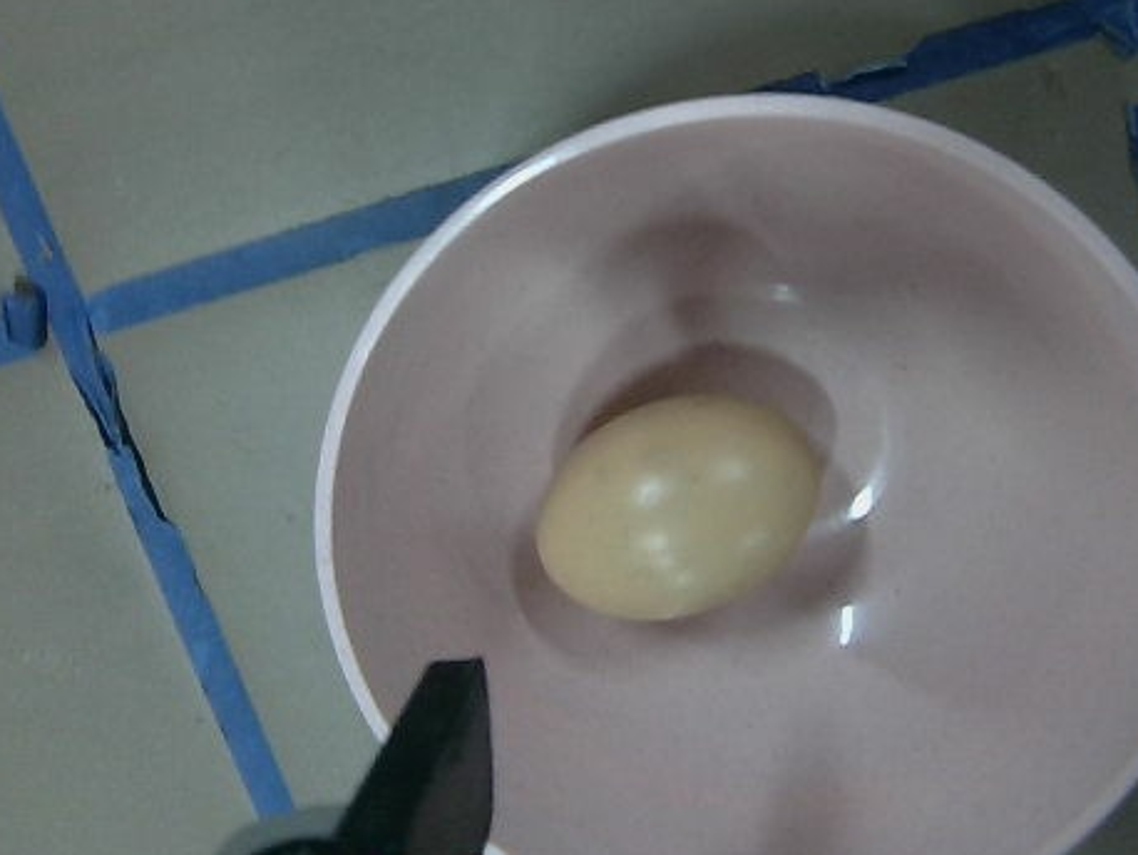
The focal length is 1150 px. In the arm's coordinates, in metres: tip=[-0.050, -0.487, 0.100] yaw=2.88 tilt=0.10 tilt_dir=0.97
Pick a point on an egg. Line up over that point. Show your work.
Egg: pixel (682, 505)
Going straight down, the gripper lands at: (808, 489)
Error right in the image ≈ -0.025 m
Error up in the image ≈ 0.001 m
Image right, in the arm's axes = (cos(yaw), sin(yaw)) = (cos(2.88), sin(2.88)) = (-0.966, 0.259)
Image up, in the arm's axes = (-sin(yaw), cos(yaw)) = (-0.259, -0.966)
Move = error right × image right + error up × image up = -0.025 × (-0.966, 0.259) + 0.001 × (-0.259, -0.966) = (0.024, -0.007) m
New position = tip + move = (-0.050, -0.487) + (0.024, -0.007) = (-0.026, -0.494) m
Length of the move = √(0.024² + (-0.007)²) = 0.025 m
Lined up before the move (within 0.02 m)? 0.025 ≥ 0.02, so no
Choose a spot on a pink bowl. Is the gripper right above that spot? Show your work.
Pink bowl: pixel (945, 692)
Going straight down, the gripper lands at: (808, 489)
Error right in the image ≈ 0.027 m
Error up in the image ≈ -0.038 m
Image right, in the arm's axes = (cos(yaw), sin(yaw)) = (cos(2.88), sin(2.88)) = (-0.966, 0.259)
Image up, in the arm's axes = (-sin(yaw), cos(yaw)) = (-0.259, -0.966)
Move = error right × image right + error up × image up = 0.027 × (-0.966, 0.259) + (-0.038) × (-0.259, -0.966) = (-0.016, 0.044) m
New position = tip + move = (-0.050, -0.487) + (-0.016, 0.044) = (-0.066, -0.443) m
Length of the move = √((-0.016)² + 0.044²) = 0.047 m
Lined up (within 0.02 m)? 0.047 ≥ 0.02, so no
